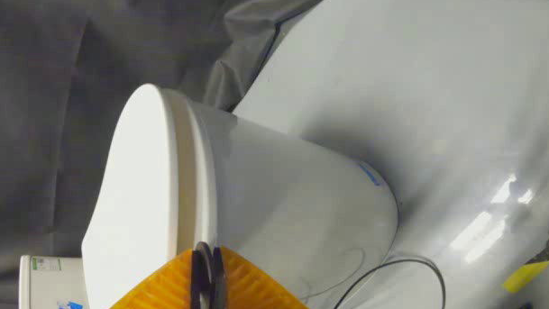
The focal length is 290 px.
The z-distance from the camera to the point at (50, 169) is 77.9 cm.
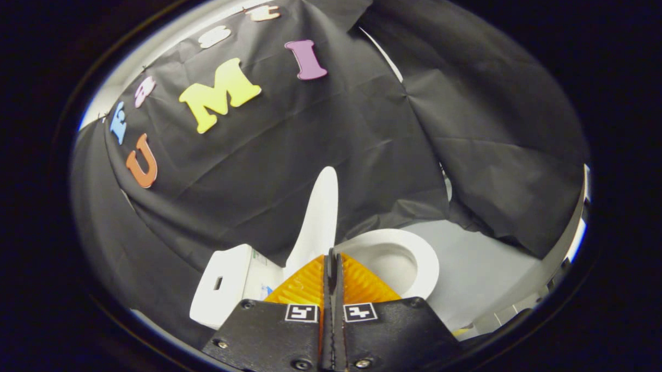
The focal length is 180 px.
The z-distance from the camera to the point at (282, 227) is 105.5 cm.
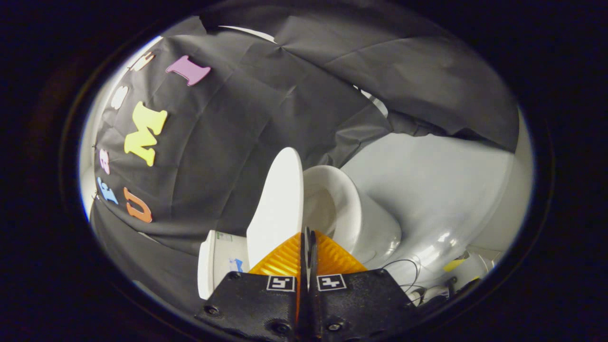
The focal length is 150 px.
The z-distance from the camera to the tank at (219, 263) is 36.1 cm.
